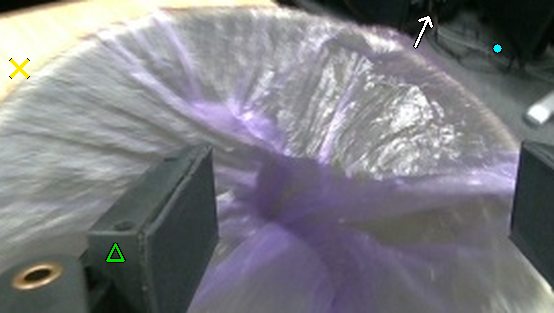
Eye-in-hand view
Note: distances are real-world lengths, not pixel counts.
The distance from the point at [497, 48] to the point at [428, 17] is 1.1 ft.
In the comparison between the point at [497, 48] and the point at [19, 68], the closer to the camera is the point at [19, 68].
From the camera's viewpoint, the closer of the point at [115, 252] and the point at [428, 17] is the point at [115, 252].
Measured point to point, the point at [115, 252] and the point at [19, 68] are 1.6 ft apart.
